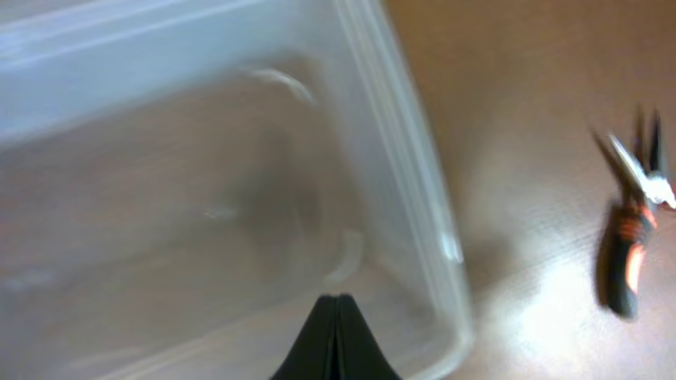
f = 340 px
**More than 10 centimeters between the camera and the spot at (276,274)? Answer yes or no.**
yes

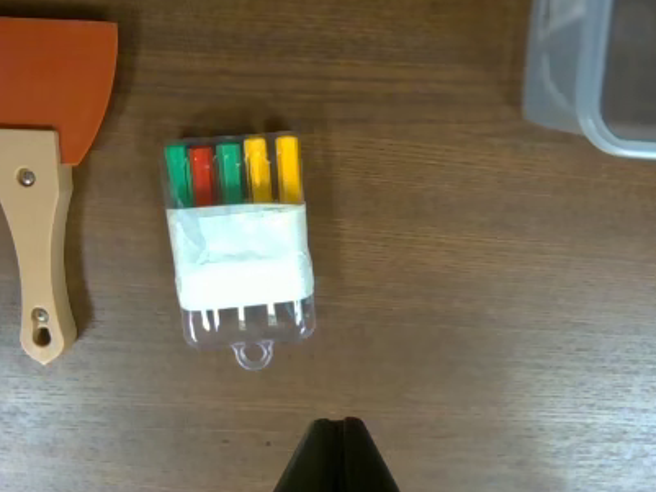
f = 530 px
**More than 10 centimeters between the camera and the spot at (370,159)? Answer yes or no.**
yes

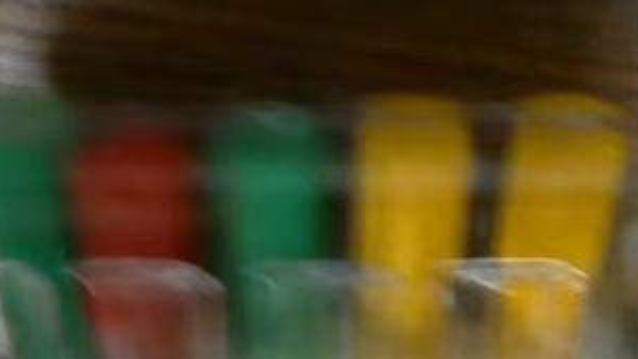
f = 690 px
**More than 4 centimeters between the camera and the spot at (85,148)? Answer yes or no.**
yes

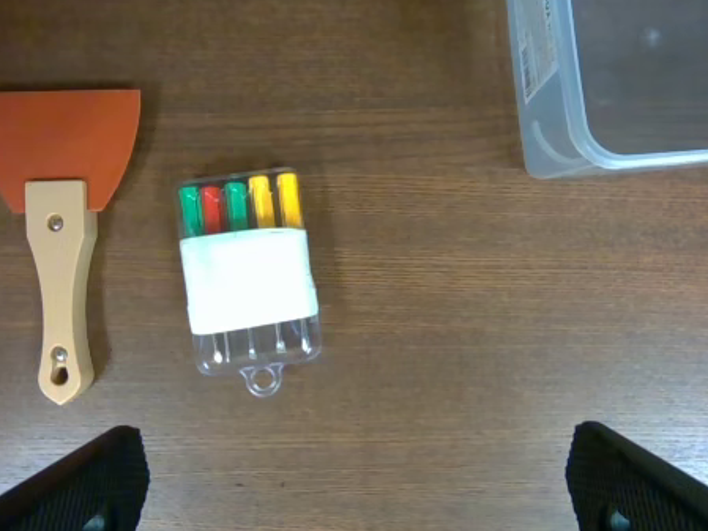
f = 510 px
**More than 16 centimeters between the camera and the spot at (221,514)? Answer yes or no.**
yes

